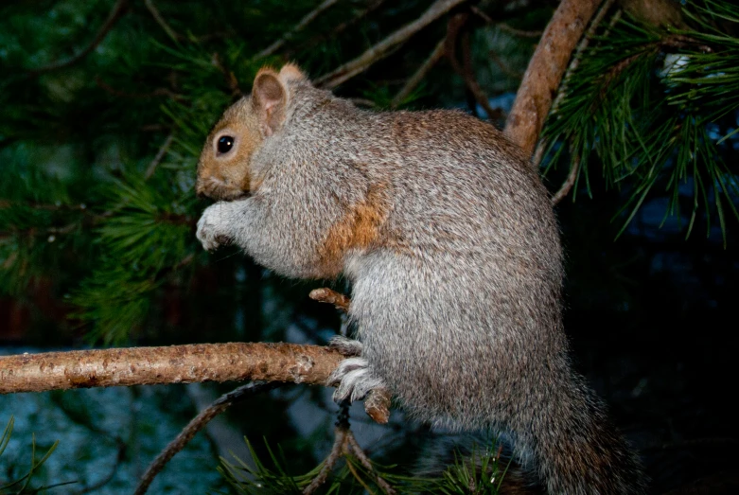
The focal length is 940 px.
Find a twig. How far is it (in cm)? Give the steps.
Location: (466, 61)
Edges: (450, 18), (489, 119)
Size in pixels = √((489 - 450)² + (119 - 18)²) = 108 px
Physical size ≈ 5.7 cm
Distance from the camera = focal length × physical size / size in pixels = 940 × 5.7 / 108 = 49.6 cm
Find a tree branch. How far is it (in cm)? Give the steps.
Location: (420, 74)
Edges: (392, 107), (446, 39)
Size in pixels = √((446 - 392)² + (107 - 39)²) = 87 px
Physical size ≈ 4.7 cm
Distance from the camera = focal length × physical size / size in pixels = 940 × 4.7 / 87 = 50.8 cm
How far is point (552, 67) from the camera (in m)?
0.431
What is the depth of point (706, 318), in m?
0.549
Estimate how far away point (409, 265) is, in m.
0.412
